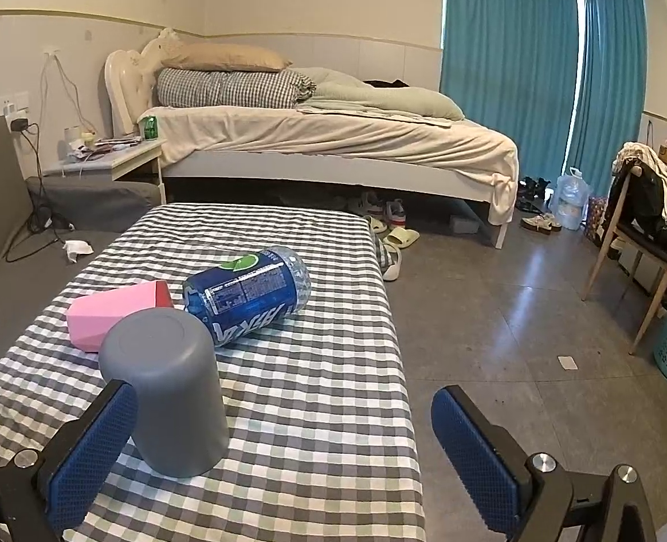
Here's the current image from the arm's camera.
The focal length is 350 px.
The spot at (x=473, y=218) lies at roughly 198.3 cm from the camera.
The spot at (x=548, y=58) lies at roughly 250.1 cm from the camera.
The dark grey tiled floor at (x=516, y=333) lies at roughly 119.4 cm from the camera.
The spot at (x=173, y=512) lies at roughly 16.5 cm from the camera.
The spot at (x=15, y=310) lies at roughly 55.8 cm from the camera.
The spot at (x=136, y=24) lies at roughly 147.4 cm from the camera.
